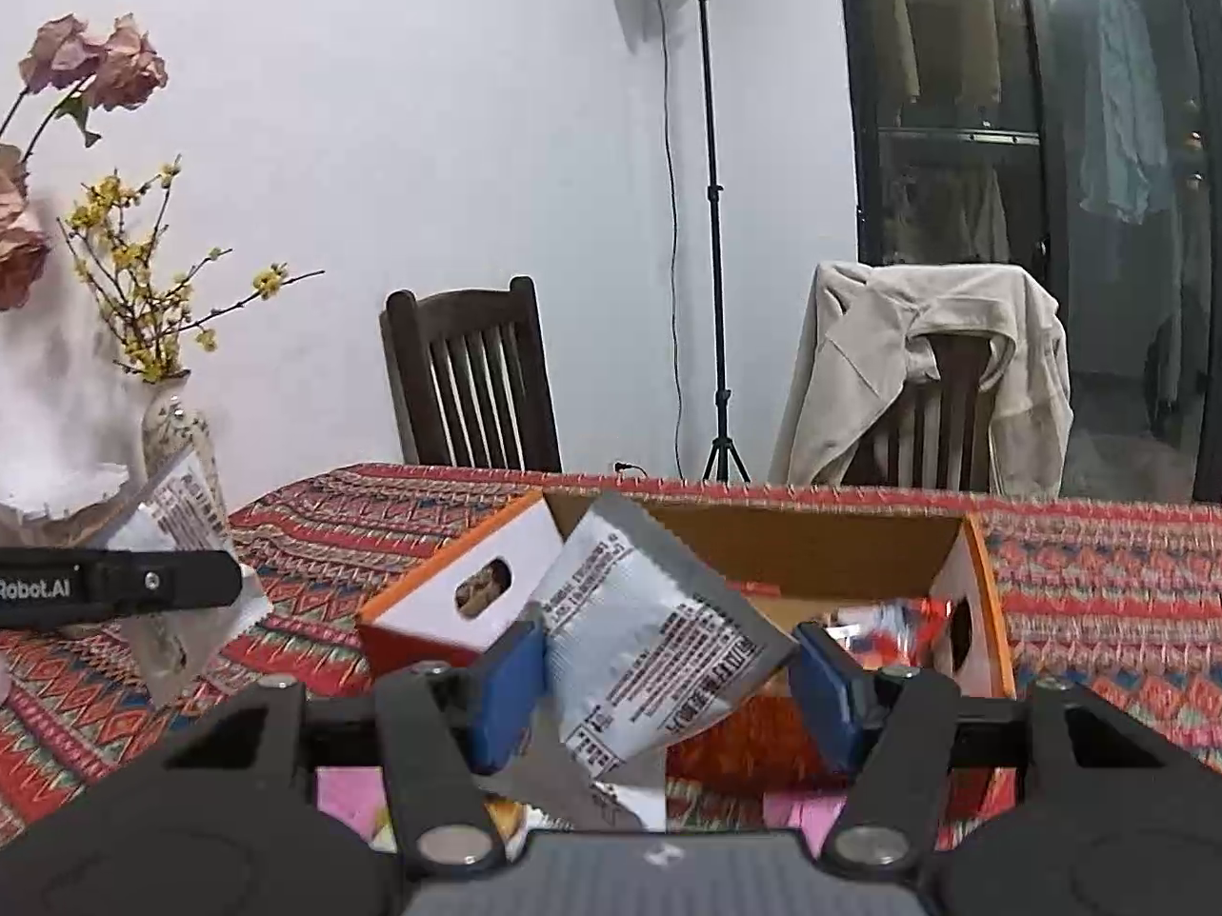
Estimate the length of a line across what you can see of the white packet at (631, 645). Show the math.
Actual size ≈ 4.5 cm
Edge pixels: (557, 728), (704, 565)
Size in pixels = √((704 − 557)² + (728 − 565)²) = 219 px
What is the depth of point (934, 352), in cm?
126.5
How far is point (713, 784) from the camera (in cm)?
30.7
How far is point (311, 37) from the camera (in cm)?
73.8
